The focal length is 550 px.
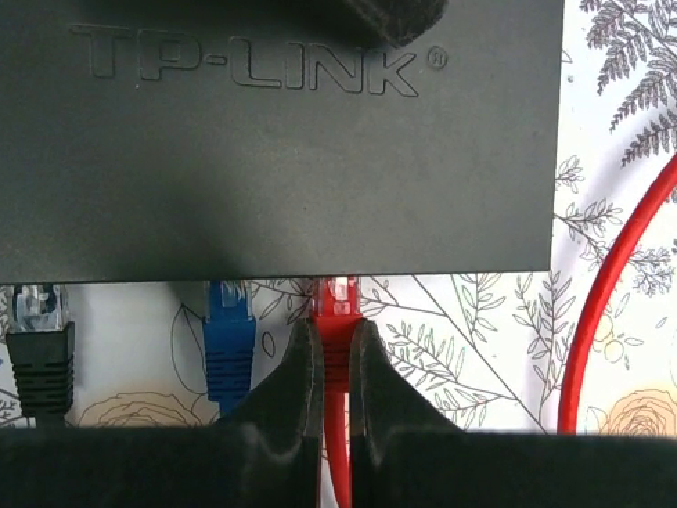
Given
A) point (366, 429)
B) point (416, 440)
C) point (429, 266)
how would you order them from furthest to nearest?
point (429, 266), point (366, 429), point (416, 440)

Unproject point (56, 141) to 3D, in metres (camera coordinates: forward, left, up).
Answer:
(0.111, 0.058, 0.023)

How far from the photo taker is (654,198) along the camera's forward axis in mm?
167

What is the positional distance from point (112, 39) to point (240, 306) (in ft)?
0.221

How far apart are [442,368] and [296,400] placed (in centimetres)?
9.1

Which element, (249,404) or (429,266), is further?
(429,266)

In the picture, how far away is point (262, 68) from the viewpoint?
4.81 inches

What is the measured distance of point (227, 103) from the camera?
121 millimetres

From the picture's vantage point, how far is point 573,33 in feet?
0.559

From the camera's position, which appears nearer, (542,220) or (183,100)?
(183,100)

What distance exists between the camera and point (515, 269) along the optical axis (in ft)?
0.490

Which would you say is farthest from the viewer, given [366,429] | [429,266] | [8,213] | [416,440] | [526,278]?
[526,278]

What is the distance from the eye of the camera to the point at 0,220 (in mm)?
109

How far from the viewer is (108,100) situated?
0.114 metres

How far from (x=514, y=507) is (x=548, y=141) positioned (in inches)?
5.13

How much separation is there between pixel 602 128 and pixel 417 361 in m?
0.098

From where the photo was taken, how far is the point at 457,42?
0.134 metres

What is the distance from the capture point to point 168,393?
0.150m

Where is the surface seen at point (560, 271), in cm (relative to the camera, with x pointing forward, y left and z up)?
(17.8, -7.3, -0.6)

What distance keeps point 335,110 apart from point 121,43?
0.157 ft

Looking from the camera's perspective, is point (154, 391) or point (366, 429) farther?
point (154, 391)

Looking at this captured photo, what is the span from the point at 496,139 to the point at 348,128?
4.0 centimetres

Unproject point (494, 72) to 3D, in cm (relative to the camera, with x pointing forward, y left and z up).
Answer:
(13.8, -4.0, 4.6)
